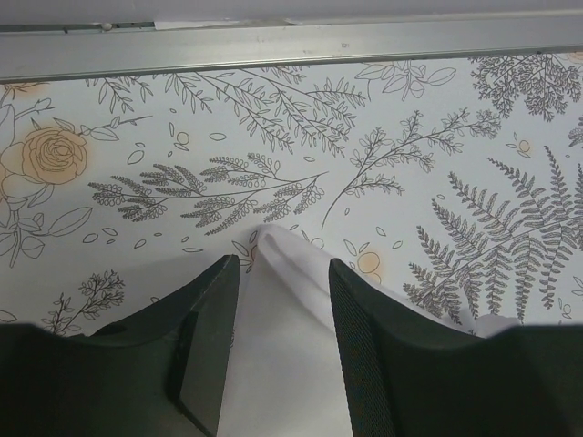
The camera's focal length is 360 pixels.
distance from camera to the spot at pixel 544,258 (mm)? 216 mm
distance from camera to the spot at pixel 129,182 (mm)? 165 mm
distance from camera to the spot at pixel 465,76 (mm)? 208 mm
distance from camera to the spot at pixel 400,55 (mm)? 206 mm
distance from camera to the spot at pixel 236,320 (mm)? 173 mm
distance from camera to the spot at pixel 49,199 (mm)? 157 mm
